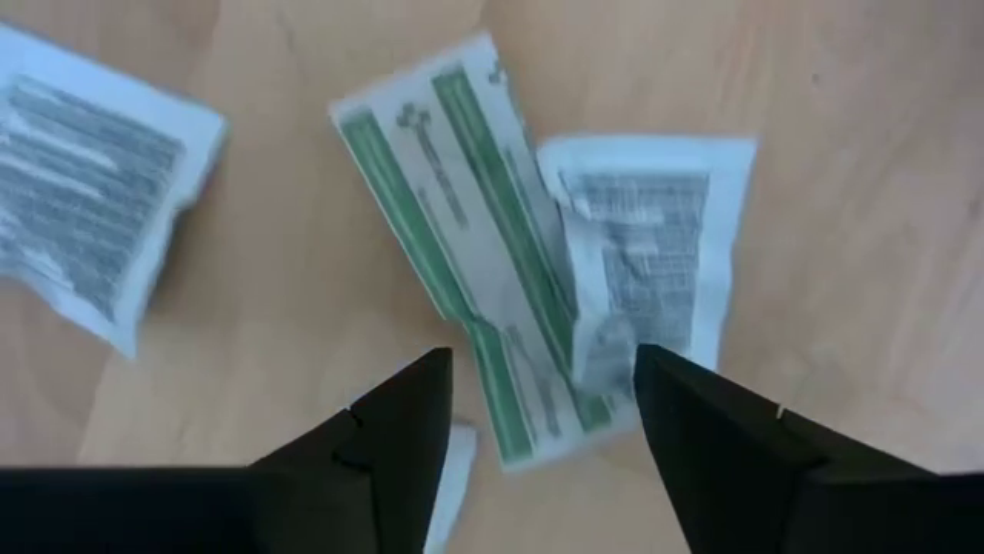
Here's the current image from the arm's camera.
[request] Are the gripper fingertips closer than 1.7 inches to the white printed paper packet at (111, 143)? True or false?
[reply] False.
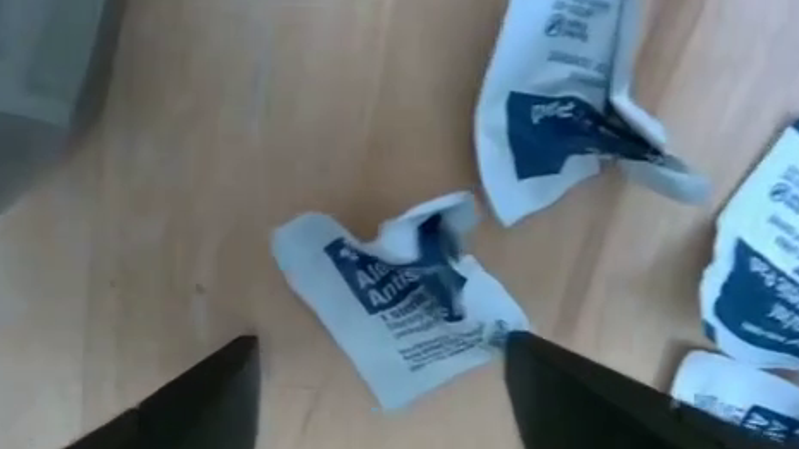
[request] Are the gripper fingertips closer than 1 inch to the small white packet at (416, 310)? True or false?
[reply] True.
